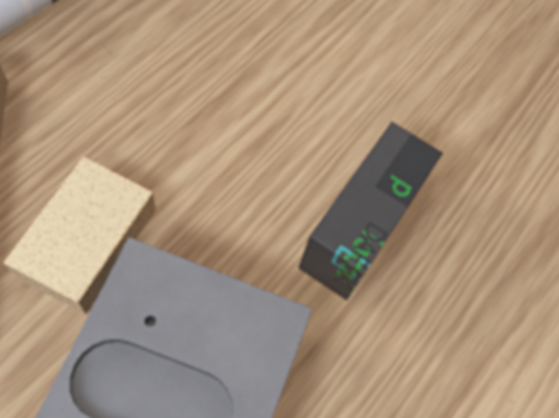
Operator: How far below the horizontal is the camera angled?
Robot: 65 degrees
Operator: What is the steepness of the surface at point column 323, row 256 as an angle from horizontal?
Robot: 89 degrees
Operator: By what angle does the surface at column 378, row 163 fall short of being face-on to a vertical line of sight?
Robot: 0 degrees
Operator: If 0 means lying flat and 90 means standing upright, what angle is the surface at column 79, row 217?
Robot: 0 degrees
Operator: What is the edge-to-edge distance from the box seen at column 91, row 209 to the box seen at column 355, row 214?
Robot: 10 centimetres
